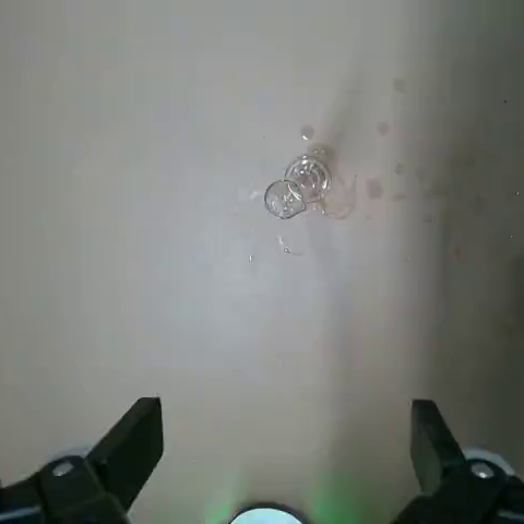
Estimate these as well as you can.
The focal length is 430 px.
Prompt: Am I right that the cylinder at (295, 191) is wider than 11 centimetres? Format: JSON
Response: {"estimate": false}

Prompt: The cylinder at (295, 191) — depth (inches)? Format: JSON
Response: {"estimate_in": 21.9}

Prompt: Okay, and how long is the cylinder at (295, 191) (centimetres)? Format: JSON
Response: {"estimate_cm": 9.4}

